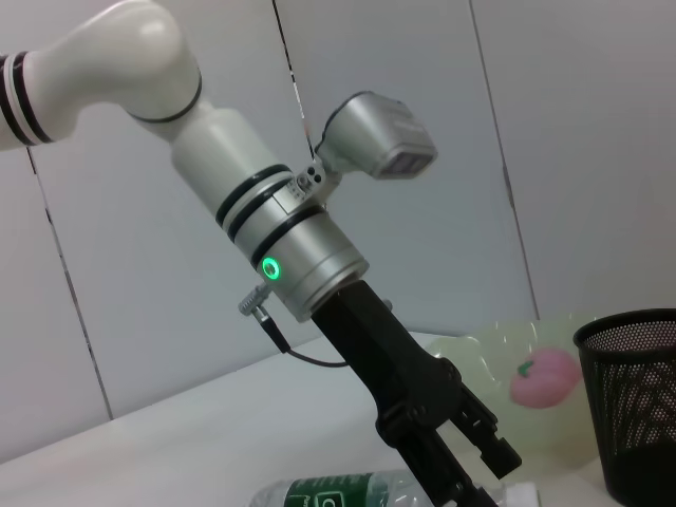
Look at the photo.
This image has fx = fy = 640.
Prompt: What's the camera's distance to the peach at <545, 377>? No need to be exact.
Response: It's about 54 centimeters away.

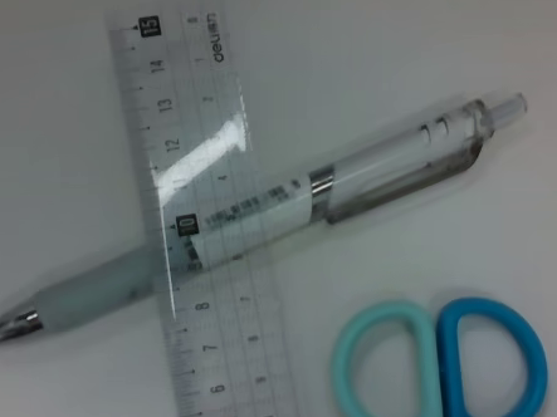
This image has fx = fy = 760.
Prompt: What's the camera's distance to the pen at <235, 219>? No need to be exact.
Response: It's about 19 centimeters away.

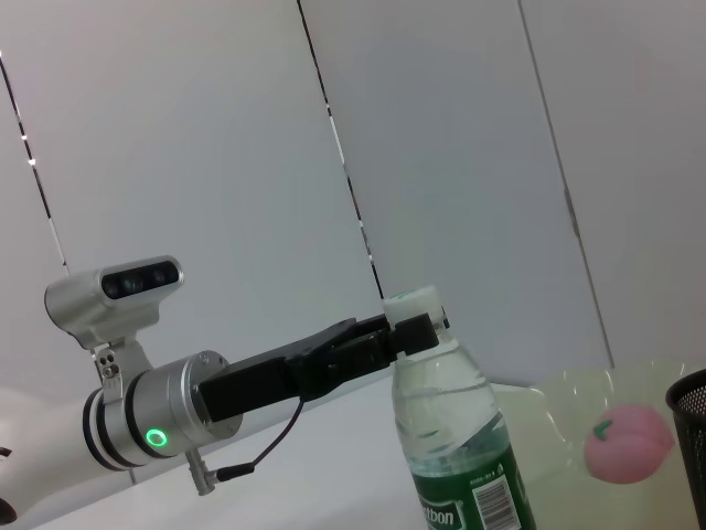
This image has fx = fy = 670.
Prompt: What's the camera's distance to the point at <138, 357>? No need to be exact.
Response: It's about 44 centimeters away.

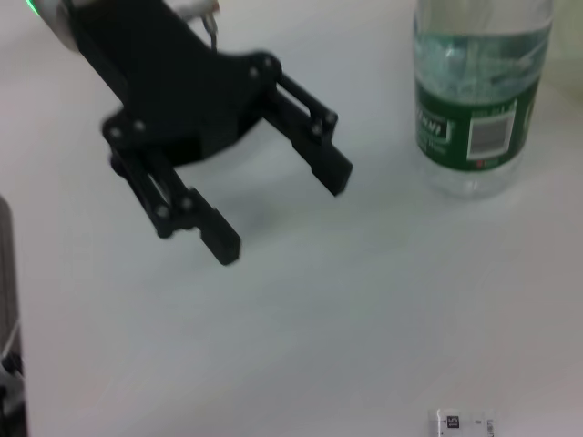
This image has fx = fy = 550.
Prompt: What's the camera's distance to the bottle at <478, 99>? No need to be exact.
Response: It's about 26 centimeters away.

